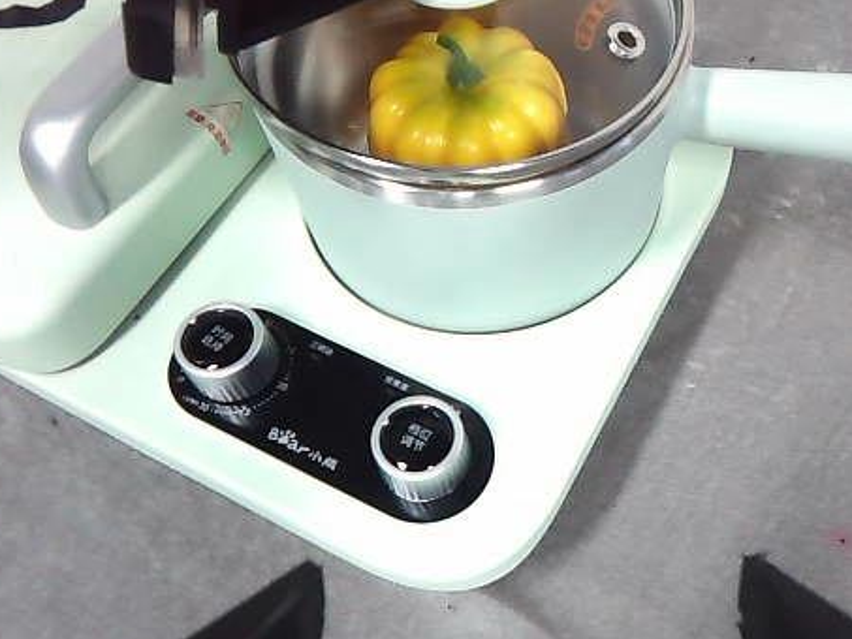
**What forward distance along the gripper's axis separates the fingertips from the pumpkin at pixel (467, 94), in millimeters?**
About 237 mm

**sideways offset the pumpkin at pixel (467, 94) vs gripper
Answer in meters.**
0.024 m to the left

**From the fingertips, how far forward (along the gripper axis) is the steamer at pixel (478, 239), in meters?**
About 0.173 m

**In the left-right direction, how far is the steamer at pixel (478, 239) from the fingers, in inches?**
0.7 in to the left

